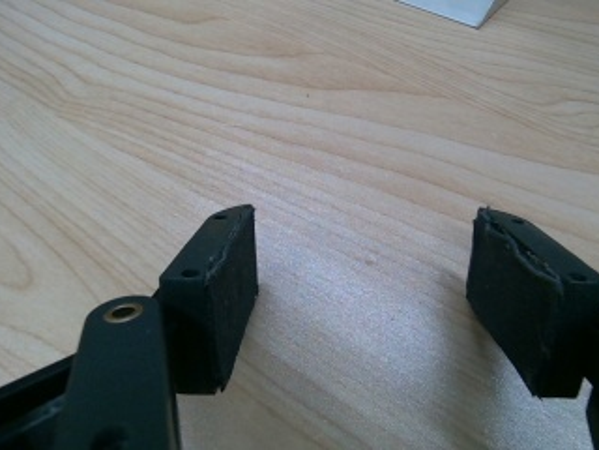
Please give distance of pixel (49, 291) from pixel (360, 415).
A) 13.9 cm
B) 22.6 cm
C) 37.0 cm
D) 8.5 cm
D
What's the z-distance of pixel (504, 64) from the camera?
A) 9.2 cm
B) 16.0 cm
B
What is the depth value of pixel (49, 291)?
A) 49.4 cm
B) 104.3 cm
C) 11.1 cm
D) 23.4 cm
C
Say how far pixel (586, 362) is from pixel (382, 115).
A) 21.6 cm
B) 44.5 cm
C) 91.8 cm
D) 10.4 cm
D
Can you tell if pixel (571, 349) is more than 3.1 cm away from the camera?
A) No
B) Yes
B
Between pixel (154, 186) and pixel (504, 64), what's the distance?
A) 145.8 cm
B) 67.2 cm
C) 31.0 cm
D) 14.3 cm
D
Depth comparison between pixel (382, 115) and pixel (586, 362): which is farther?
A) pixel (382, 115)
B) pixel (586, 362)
A
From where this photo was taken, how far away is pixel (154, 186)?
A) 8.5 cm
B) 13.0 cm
B
